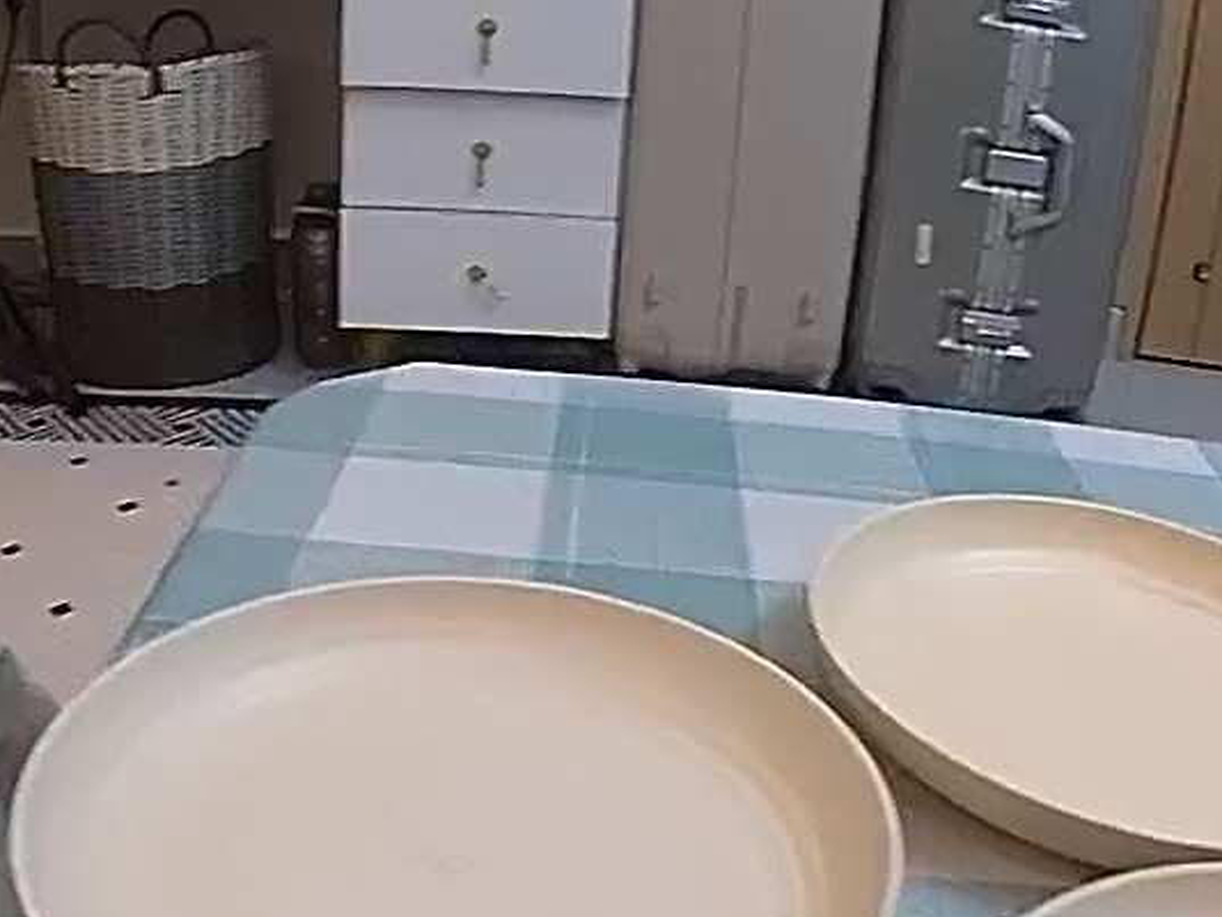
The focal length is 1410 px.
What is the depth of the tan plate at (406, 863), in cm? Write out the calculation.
Physical size ≈ 22.7 cm
Edge pixels: (12, 865), (899, 865)
Size in the image = 899 − 12 = 887 px
Distance = focal length × physical size ÷ size in the image = 1410 × 22.7 ÷ 887 = 36.1 cm
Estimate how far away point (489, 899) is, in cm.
37.3
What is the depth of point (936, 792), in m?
0.424
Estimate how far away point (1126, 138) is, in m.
1.871
